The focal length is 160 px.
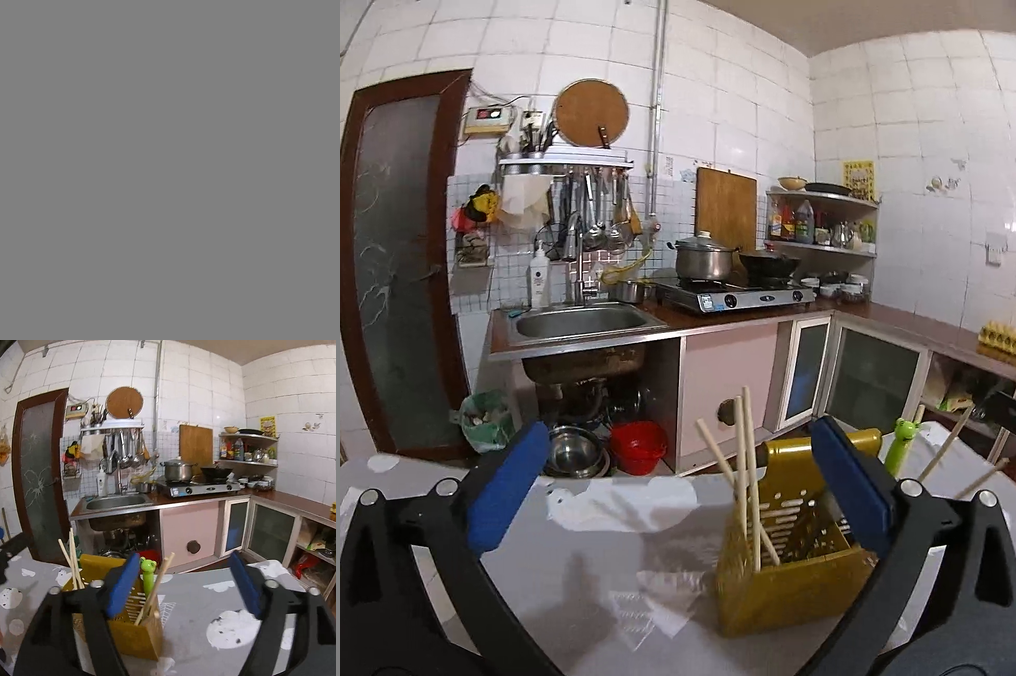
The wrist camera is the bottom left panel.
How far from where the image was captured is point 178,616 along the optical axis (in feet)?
0.903

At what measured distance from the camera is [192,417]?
1.570m

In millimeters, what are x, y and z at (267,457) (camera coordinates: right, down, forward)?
(1120, -592, 1501)

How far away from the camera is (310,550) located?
33.12 inches

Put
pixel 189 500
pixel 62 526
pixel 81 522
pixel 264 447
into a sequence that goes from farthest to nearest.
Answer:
pixel 264 447, pixel 62 526, pixel 189 500, pixel 81 522

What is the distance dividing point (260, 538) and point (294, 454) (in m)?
1.042

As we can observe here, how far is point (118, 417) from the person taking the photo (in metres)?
1.287

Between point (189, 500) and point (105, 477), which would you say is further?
point (105, 477)

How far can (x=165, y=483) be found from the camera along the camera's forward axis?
1339mm

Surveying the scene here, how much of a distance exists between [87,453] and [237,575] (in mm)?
1372

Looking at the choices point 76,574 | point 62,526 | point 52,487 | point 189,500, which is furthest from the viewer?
point 62,526

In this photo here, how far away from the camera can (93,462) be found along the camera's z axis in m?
1.342

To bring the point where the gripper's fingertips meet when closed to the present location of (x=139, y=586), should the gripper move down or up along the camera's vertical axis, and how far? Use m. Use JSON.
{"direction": "down", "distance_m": 0.081}

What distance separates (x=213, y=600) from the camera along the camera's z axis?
0.306 metres

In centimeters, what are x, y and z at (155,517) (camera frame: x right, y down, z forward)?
(-9.2, 6.6, 116.0)

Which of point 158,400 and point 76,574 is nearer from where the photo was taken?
point 76,574

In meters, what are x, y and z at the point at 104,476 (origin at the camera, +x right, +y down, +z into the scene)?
(-0.585, -0.284, 1.356)

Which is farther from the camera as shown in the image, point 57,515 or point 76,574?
point 57,515

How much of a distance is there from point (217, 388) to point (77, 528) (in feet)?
7.075

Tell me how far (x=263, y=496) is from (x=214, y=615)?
135.4 centimetres

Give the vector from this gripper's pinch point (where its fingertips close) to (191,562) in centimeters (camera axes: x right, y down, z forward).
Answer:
(20.0, 47.3, 129.5)

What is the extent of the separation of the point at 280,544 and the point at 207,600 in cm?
120.9

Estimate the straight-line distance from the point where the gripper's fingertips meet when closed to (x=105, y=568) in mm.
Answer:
151

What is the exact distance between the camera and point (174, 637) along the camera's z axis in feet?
0.740

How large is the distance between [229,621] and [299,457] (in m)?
1.831

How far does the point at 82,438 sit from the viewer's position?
1.103m

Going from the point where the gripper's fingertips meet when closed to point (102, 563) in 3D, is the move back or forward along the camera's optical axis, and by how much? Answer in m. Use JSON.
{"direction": "forward", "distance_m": 0.090}
